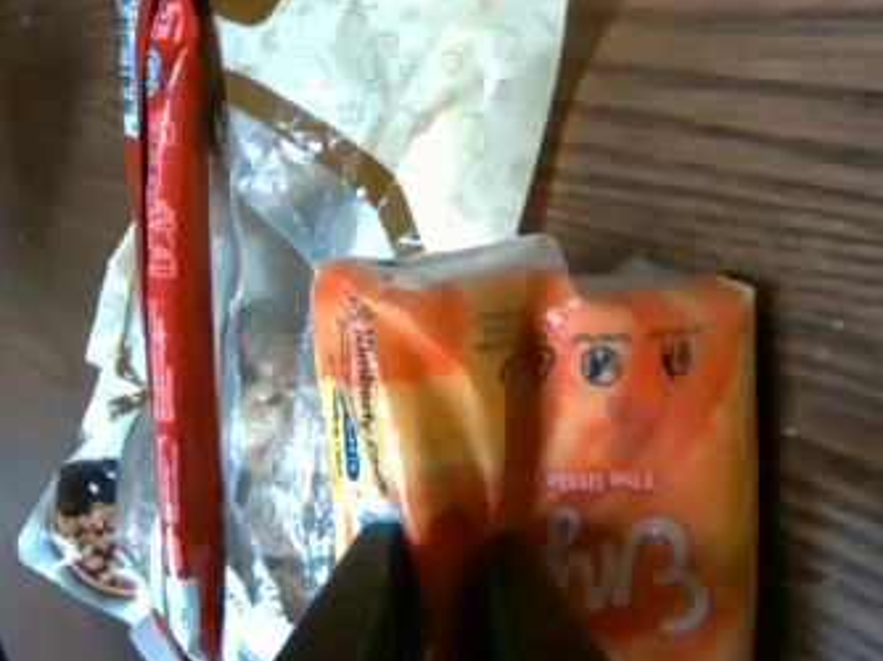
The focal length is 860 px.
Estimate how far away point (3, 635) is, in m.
0.567
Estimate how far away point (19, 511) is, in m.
0.468
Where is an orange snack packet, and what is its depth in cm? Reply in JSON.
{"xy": [543, 392], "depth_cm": 9.1}
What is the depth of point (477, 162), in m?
0.126
